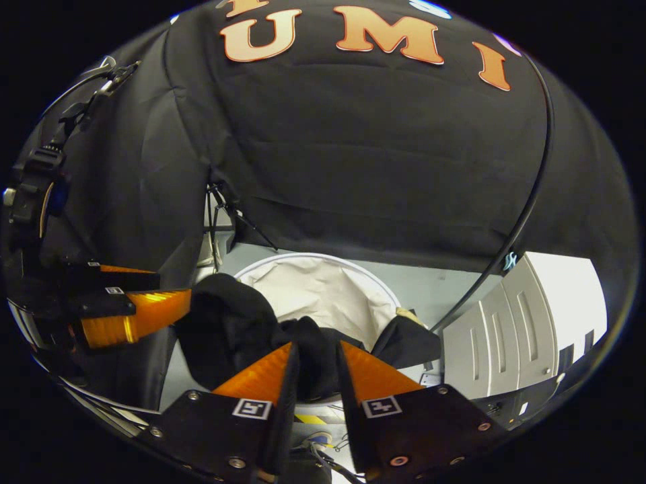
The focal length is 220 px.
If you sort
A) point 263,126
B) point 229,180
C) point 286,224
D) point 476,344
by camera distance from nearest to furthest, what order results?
point 476,344 < point 263,126 < point 229,180 < point 286,224

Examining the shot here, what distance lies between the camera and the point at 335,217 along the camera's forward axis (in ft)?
3.241

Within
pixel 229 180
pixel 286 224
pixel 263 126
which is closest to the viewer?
pixel 263 126

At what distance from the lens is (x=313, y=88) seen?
54.8 cm

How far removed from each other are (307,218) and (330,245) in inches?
8.81

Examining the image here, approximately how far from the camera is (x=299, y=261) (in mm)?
537

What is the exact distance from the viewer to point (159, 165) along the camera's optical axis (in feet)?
2.162

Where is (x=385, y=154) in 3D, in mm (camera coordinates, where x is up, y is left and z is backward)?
(359, -232, -702)

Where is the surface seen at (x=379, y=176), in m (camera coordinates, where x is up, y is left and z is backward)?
(0.287, -0.219, -0.780)

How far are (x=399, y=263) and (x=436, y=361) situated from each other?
0.634 metres

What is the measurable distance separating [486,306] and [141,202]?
1.441 metres

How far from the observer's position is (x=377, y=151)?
2.295 ft

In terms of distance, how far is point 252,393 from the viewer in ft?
0.239

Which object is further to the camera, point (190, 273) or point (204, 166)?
point (190, 273)

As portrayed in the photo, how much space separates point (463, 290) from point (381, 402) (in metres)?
1.269

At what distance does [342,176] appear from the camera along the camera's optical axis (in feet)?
2.671

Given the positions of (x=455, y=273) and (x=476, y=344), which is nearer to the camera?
(x=476, y=344)

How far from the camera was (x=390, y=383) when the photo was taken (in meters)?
0.082

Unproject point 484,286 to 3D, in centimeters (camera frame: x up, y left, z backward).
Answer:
(-29.1, -96.6, -99.3)

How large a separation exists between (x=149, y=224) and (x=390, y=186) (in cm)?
109.9

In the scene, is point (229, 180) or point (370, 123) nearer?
point (370, 123)

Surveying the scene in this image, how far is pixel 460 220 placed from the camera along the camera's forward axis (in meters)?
0.850

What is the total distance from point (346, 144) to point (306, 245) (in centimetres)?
66.1
